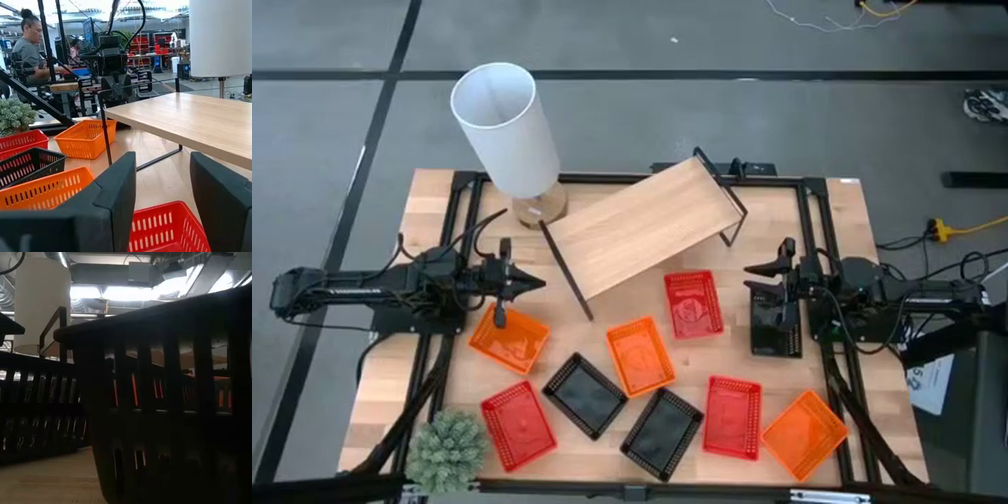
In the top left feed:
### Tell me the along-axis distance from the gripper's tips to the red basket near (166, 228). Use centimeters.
12.8 centimeters

